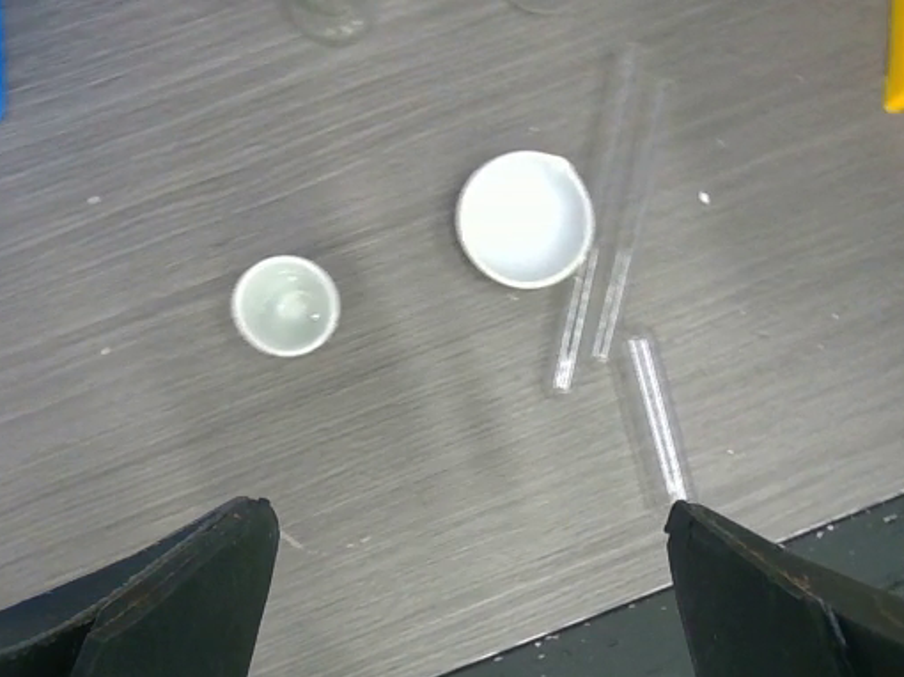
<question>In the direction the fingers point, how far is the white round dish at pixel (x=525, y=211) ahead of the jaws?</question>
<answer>~22.1 centimetres</answer>
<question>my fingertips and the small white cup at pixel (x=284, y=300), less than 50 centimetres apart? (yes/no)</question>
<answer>Yes</answer>
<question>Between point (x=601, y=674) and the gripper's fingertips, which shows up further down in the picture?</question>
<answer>Point (x=601, y=674)</answer>
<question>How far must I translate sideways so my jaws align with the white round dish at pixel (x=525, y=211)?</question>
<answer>2.5 centimetres right</answer>
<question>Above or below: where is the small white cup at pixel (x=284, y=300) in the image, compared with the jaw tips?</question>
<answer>Above</answer>
